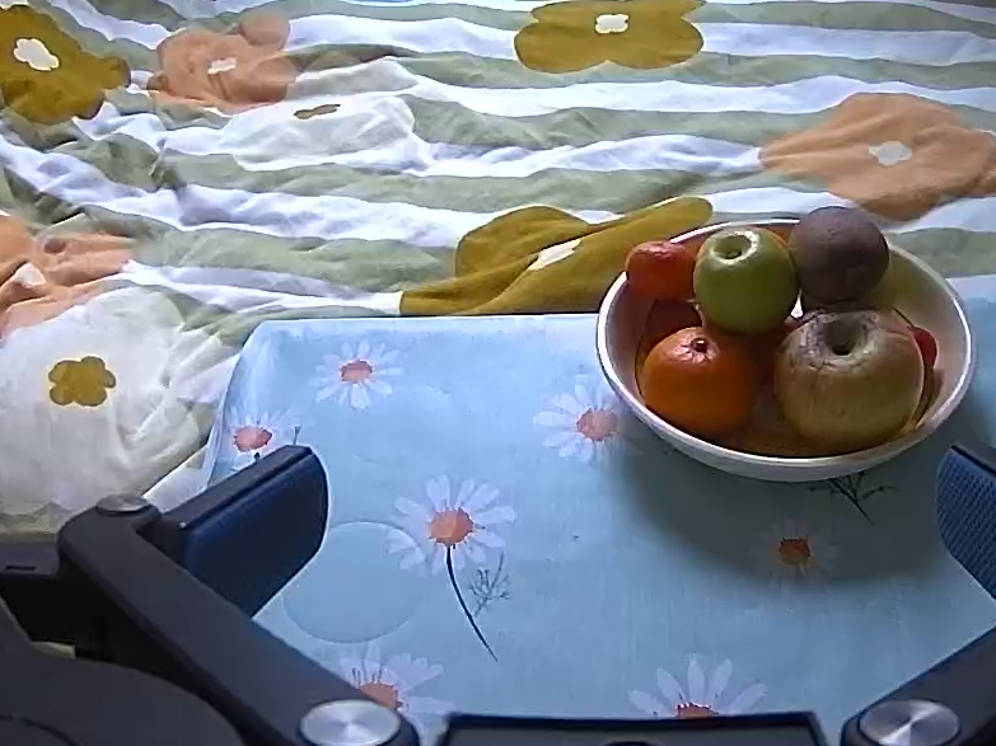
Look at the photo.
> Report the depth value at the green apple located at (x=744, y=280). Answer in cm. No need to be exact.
46 cm.
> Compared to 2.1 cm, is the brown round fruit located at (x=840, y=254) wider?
Yep.
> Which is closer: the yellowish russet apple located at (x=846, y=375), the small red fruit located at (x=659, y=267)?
The yellowish russet apple.
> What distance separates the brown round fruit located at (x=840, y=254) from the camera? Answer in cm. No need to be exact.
46 cm.
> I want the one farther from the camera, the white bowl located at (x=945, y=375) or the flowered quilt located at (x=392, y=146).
The flowered quilt.
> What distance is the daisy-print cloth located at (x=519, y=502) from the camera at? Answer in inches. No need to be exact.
18 in.
